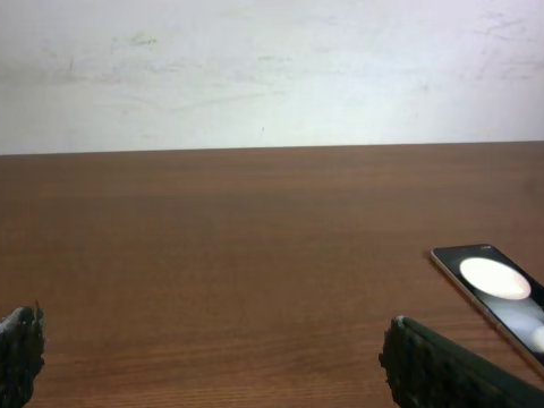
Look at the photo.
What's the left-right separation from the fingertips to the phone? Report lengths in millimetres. Probably 264 mm right.
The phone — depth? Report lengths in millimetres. Depth: 301 mm.
